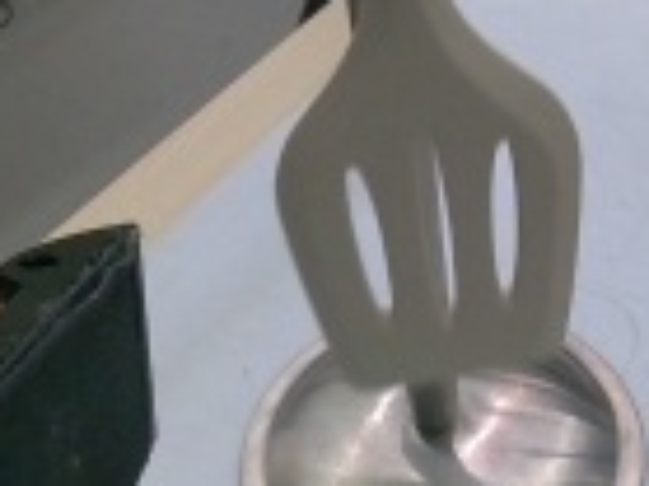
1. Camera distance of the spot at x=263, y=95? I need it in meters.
Around 0.595 meters
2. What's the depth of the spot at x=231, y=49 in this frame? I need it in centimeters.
Around 188.3 centimeters
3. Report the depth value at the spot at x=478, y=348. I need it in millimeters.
Around 282 millimeters
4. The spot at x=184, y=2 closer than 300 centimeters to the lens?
Yep
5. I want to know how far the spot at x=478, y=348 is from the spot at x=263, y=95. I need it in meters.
Around 0.343 meters
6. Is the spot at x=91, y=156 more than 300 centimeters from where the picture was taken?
Nope
